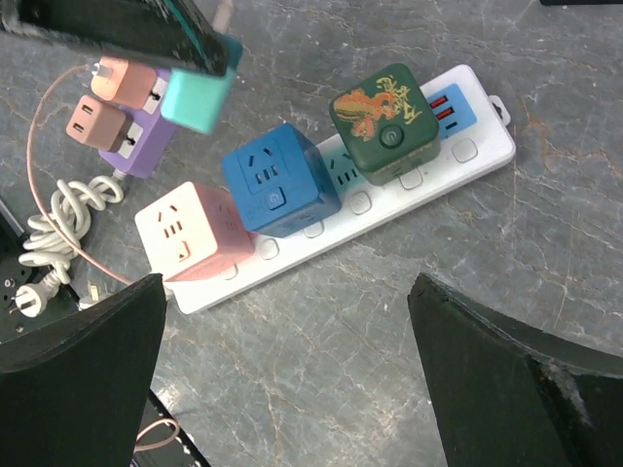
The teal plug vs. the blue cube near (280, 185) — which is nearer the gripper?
the teal plug

